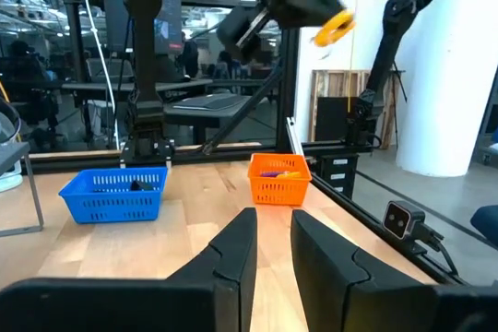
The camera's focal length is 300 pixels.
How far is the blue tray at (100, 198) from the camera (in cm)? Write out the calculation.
Actual span ~ 14.2 cm
Opposite edges: (63, 197), (161, 193)
Apparent span = sqrt((161 - 63)**2 + (197 - 193)**2) = 98 px
Distance = focal length * actual span / apparent span = 300 * 14.2 / 98 = 43.5 cm
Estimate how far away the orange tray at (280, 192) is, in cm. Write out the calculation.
Actual span ~ 10.5 cm
Opposite edges: (250, 179), (311, 179)
Apparent span = 311 - 250 = 61 px
Distance = focal length * actual span / apparent span = 300 * 10.5 / 61 = 51.6 cm
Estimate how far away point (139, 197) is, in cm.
45.7
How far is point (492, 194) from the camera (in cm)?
214.9
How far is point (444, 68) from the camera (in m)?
2.234
